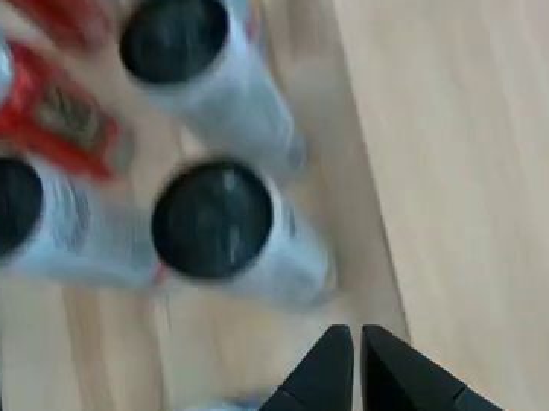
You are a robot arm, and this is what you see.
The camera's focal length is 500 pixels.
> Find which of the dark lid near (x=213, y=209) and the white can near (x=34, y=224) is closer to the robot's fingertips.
dark lid
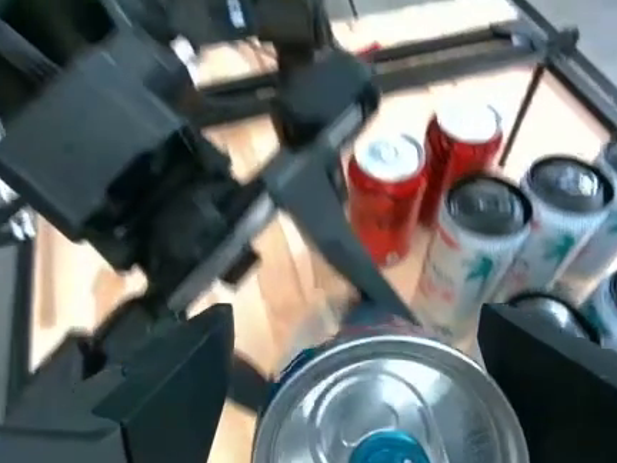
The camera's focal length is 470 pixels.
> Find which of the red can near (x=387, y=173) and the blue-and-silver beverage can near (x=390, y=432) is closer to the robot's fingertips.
blue-and-silver beverage can
